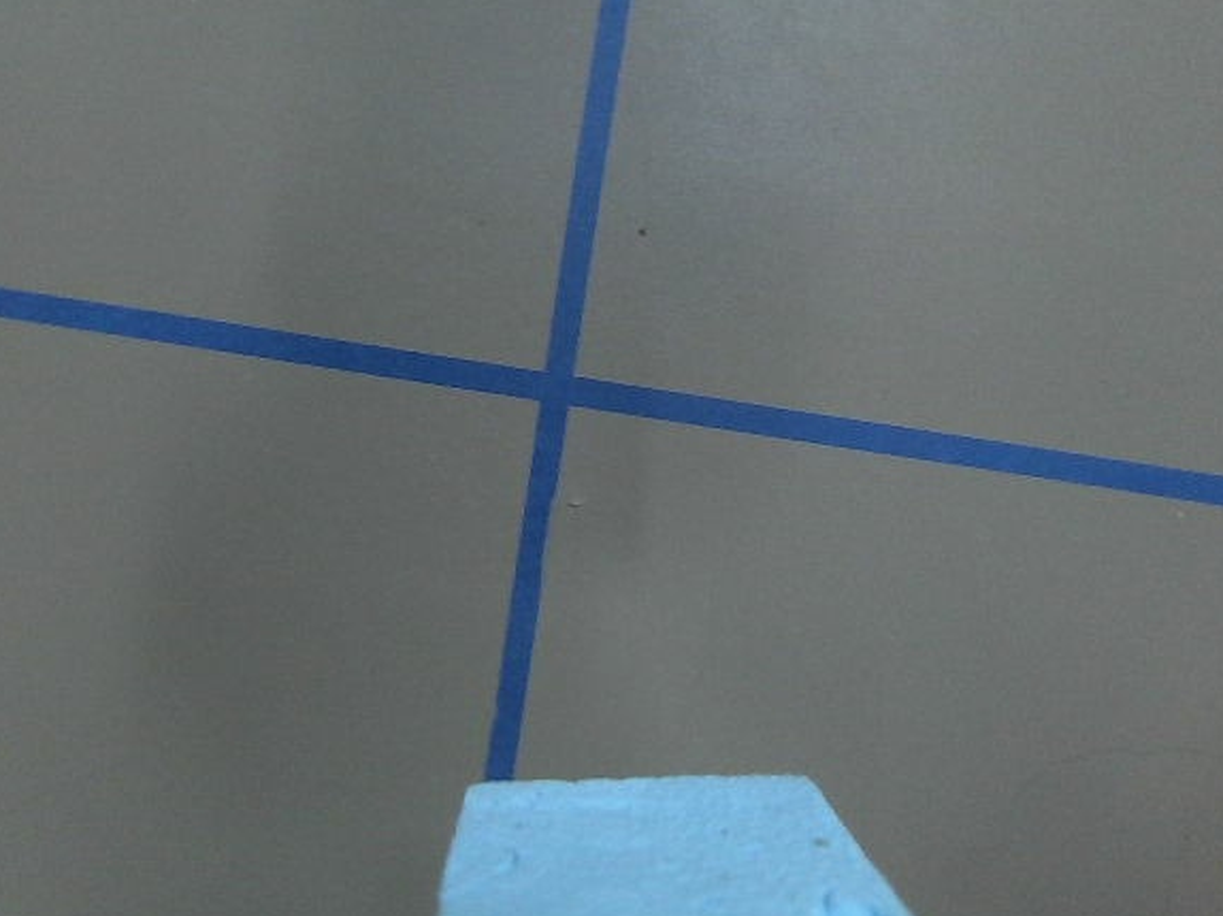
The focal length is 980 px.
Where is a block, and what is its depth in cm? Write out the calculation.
Pixel: (697, 868)
Edge pixels: (446, 869), (874, 869)
Span in the image = 874 − 446 = 428 px
Actual span ≈ 5.2 cm
Distance = focal length × actual span / span in the image = 980 × 5.2 / 428 = 11.9 cm
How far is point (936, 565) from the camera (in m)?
0.33
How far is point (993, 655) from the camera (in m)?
0.33
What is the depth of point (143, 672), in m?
0.34
